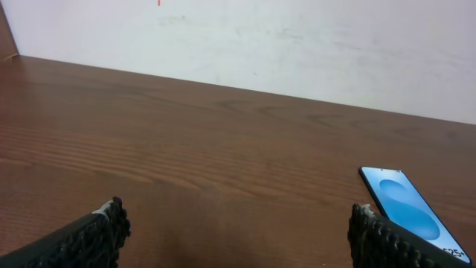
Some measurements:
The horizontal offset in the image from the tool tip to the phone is 224 mm right.
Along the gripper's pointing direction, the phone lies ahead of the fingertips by 183 mm.
